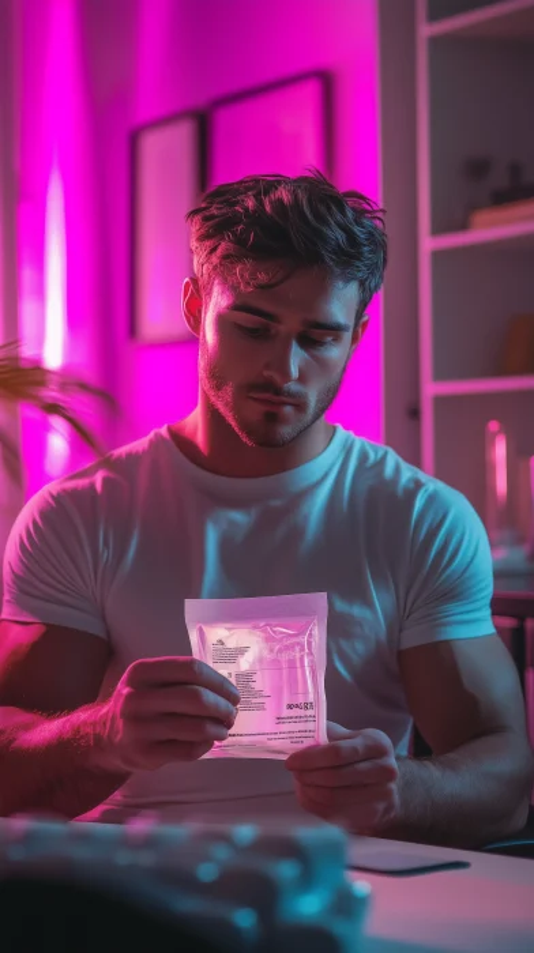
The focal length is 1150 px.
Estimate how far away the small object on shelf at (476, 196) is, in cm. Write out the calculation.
Endpoints: (468, 156), (468, 227)
True size ≈ 16.7 cm
Size in pixels = 227 - 156 = 71 px
Distance = focal length × true size / size in pixels = 1150 × 16.7 / 71 = 270.5 cm
